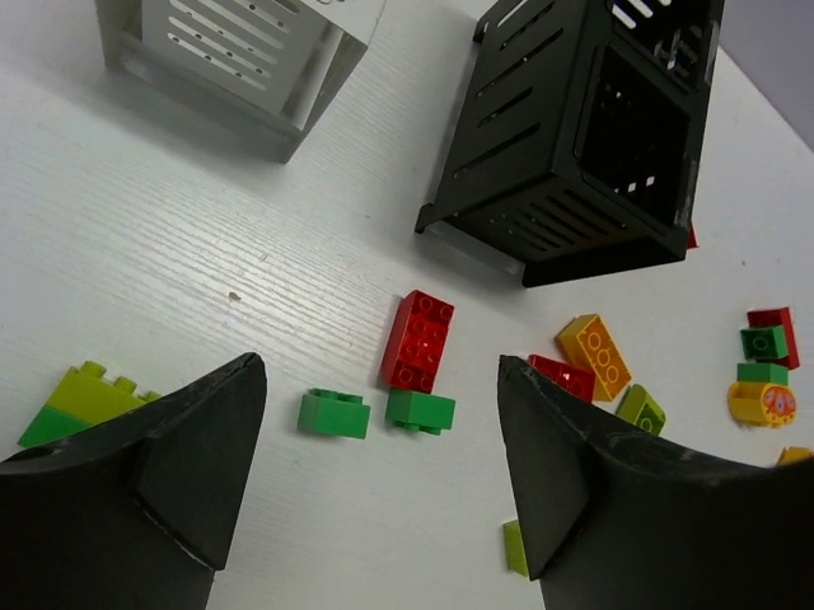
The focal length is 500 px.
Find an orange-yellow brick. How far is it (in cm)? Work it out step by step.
Pixel: (586, 343)
Endpoints: (573, 321), (618, 393)
Size in pixels = sqrt((618 - 573)^2 + (393 - 321)^2) = 85 px
Physical size ≈ 6.9 cm
Distance from the camera = focal length * physical size / size in pixels = 500 * 6.9 / 85 = 40.6 cm
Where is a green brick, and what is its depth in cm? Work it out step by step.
Pixel: (413, 412)
Endpoints: (387, 406), (452, 418)
Size in pixels = sqrt((452 - 387)^2 + (418 - 406)^2) = 66 px
Physical size ≈ 4.2 cm
Distance from the camera = focal length * physical size / size in pixels = 500 * 4.2 / 66 = 31.8 cm
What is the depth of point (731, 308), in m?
0.516
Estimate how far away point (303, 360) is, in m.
0.304
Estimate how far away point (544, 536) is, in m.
0.101
